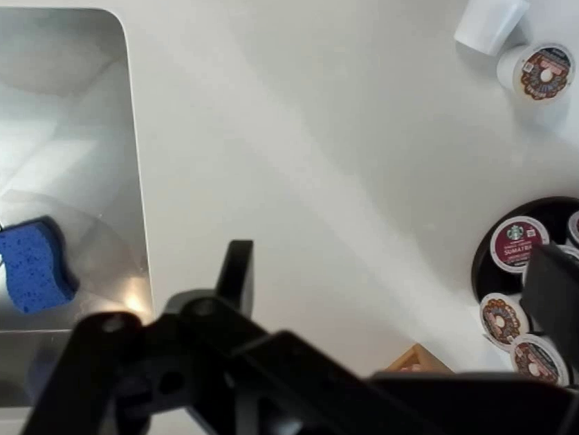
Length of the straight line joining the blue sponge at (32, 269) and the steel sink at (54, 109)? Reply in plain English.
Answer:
The Euclidean distance from the blue sponge at (32, 269) to the steel sink at (54, 109) measures 16.5 cm.
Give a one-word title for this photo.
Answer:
Countertop
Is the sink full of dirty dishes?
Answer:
No, there are no dirty dishes to be seen in the sink.
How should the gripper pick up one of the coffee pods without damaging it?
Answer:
Grip its sides gently
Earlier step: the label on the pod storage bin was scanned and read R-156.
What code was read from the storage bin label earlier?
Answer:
It was R-156
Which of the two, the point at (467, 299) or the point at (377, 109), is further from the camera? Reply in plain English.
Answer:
Of the point at (467, 299) and the point at (377, 109), the more distant from the viewpoint is the point at (467, 299).
